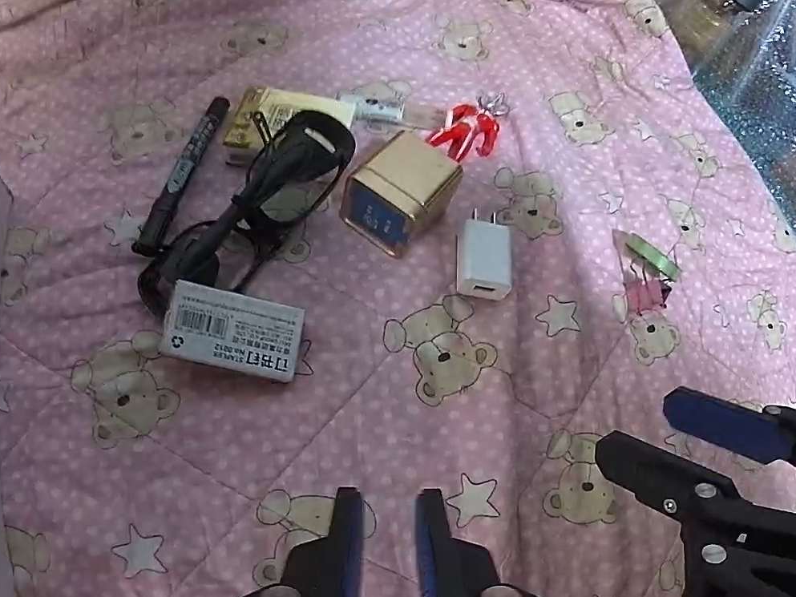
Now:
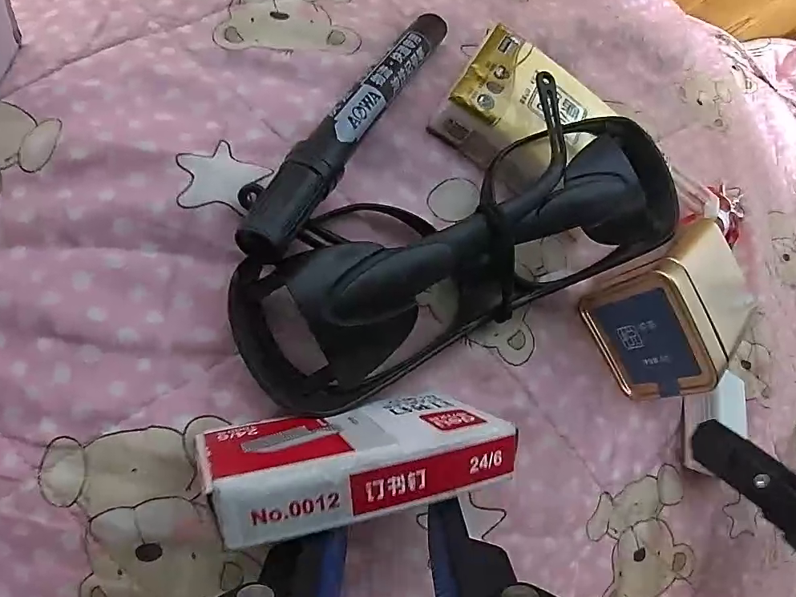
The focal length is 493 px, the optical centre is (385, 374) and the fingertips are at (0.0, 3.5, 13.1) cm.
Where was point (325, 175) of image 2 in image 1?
[168, 210]
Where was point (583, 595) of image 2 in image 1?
[397, 388]
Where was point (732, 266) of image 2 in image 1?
[426, 153]
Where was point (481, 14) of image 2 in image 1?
[251, 78]
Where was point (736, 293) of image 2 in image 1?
[431, 168]
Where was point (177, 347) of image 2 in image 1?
[124, 305]
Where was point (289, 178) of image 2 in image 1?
[153, 217]
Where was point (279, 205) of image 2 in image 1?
[145, 226]
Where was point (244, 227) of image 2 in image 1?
[136, 245]
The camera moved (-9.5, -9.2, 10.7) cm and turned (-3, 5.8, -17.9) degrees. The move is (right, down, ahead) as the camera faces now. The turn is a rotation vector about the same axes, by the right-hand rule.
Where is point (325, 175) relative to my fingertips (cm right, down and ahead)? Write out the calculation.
In image 1: (168, 210)
Lens distortion: too large to triangulate
Depth by eye ≈ 12.2 cm
Right of the camera ≈ -1.6 cm
Down from the camera ≈ -5.3 cm
Offset = (right, down, depth) - fingertips = (-1.6, -5.3, 12.2) - (0.0, 3.5, 13.1) = (-1.6, -8.8, -0.9) cm
Would closing now pinch that exact spot? no
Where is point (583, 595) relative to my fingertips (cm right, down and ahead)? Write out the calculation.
In image 1: (397, 388)
Lens distortion: too large to triangulate
Depth by eye ≈ 15.9 cm
Right of the camera ≈ 7.3 cm
Down from the camera ≈ 8.2 cm
Offset = (right, down, depth) - fingertips = (7.3, 8.2, 15.9) - (0.0, 3.5, 13.1) = (7.3, 4.7, 2.8) cm
Would closing now pinch that exact spot? no
